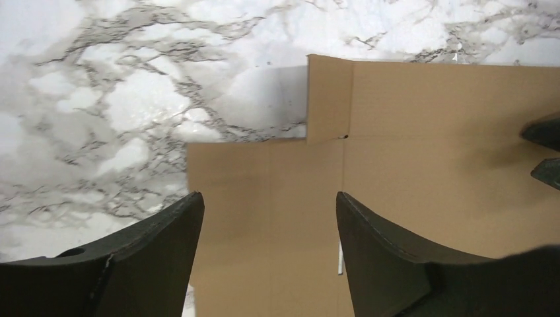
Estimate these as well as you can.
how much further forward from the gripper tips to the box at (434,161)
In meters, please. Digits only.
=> 0.077
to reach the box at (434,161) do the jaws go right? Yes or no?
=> Yes.
